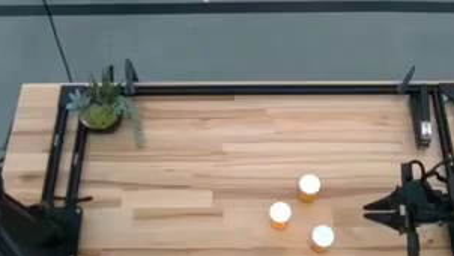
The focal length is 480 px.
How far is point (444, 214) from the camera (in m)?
0.878
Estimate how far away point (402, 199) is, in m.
0.925
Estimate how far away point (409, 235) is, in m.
0.862
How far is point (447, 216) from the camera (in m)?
0.878
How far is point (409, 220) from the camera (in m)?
0.890
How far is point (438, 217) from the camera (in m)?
0.883
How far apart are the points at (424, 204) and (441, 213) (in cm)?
6.1
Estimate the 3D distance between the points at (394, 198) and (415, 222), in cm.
5.9
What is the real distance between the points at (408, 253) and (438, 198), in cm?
11.9
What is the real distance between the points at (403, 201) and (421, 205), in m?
0.092
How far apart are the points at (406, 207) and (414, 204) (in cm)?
7.3
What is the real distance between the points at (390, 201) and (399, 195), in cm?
2.1
